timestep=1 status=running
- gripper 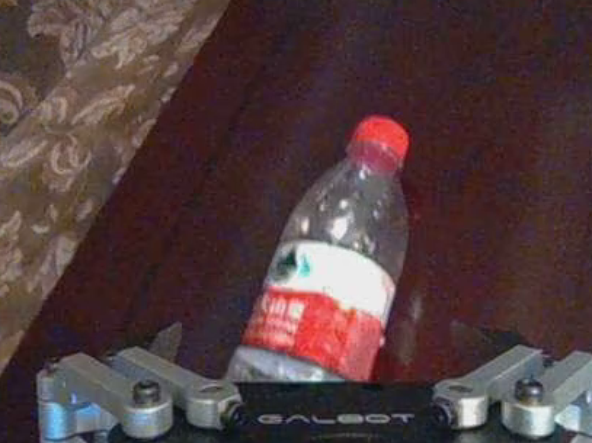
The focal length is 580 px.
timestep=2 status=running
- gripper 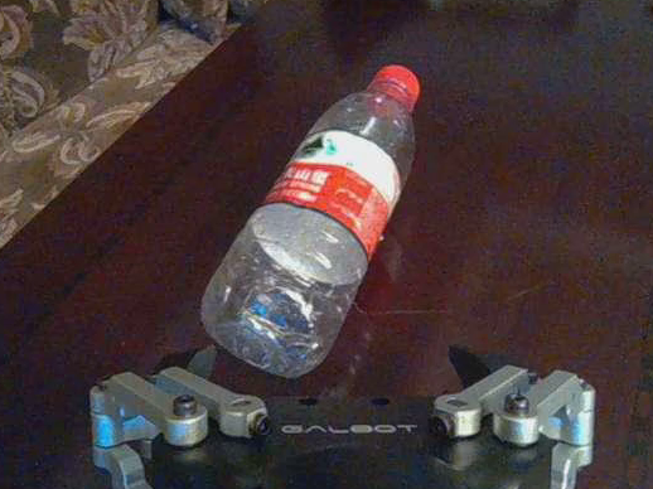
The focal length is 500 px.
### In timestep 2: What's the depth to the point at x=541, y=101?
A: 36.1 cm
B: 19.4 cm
A

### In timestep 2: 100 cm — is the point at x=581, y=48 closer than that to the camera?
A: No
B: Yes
B

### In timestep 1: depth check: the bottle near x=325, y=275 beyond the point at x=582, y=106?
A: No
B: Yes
A

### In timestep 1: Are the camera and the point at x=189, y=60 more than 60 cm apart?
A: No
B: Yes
B

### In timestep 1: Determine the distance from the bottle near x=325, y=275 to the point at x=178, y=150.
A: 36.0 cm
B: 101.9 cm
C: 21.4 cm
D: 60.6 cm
C

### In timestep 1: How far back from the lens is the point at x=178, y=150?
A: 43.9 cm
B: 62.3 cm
A

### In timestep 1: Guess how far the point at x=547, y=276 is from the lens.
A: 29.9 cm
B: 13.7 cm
A

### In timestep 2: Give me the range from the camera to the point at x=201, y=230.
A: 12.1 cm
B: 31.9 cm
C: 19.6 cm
B

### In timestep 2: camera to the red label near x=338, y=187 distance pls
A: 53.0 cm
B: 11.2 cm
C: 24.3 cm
C

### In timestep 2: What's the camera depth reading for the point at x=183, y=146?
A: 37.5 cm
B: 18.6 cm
A

